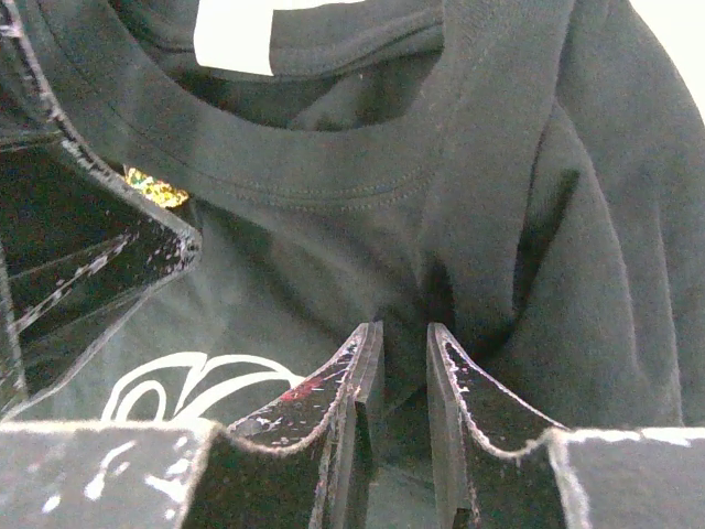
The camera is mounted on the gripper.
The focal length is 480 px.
hand lined up w/ the white neck label to within 0.04 meters?
Answer:
No.
For alignment with the gold brooch, what lateral step should the arm take? Report lengths in m.
Answer:
0.085 to the left
How much further along its pointing direction must the tool tip go to reach the level of the gold brooch? Report lengths in m. Just the number.
Answer:
0.054
How far away along the pointing direction is the white neck label from the gripper fingertips? Report lengths in m. Just the number.
Answer:
0.095
